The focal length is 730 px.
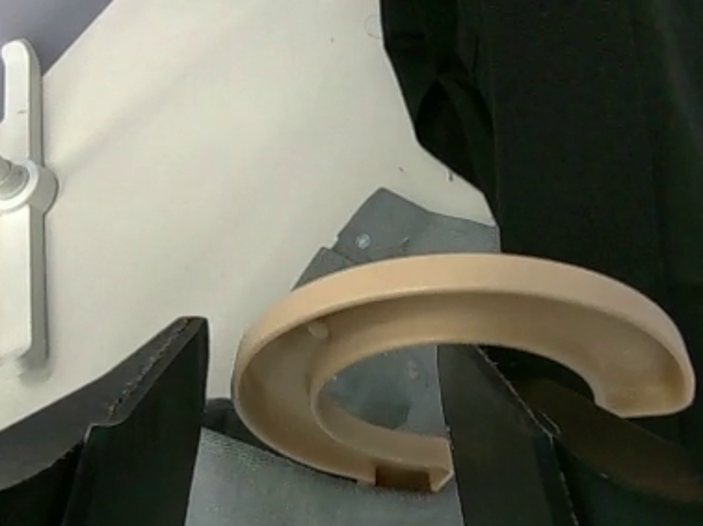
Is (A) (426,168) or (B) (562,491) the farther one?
(A) (426,168)

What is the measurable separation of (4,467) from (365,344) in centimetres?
6.1

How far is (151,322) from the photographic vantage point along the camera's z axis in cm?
58.0

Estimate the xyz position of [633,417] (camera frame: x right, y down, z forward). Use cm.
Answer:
(5.0, 2.8, 13.2)

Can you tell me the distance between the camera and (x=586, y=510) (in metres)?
0.07

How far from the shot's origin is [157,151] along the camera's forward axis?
0.66 m

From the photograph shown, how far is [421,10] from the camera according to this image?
52.2cm

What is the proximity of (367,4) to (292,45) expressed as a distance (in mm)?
80

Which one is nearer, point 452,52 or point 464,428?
point 464,428

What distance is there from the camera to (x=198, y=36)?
713 mm

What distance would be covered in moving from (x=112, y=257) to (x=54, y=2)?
33.0cm

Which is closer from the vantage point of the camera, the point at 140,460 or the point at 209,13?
the point at 140,460

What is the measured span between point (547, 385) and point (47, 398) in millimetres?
545

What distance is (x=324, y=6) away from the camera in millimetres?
689

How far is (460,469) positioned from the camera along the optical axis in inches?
5.13

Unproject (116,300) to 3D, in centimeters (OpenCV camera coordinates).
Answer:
(-19.5, 3.1, 59.7)

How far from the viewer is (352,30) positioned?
667 mm
